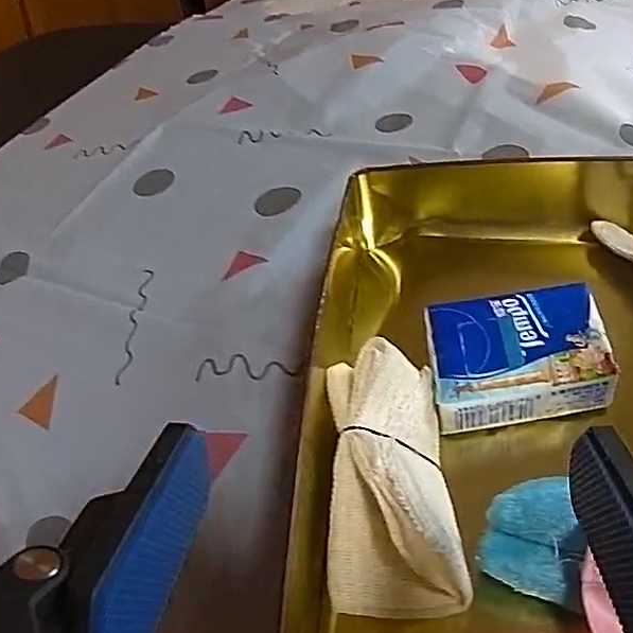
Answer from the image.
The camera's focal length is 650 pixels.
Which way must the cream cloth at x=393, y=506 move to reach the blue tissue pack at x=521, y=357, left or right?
Right
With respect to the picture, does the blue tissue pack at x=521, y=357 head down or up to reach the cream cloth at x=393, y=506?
Down
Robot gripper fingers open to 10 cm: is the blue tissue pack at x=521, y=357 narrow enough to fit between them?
Yes
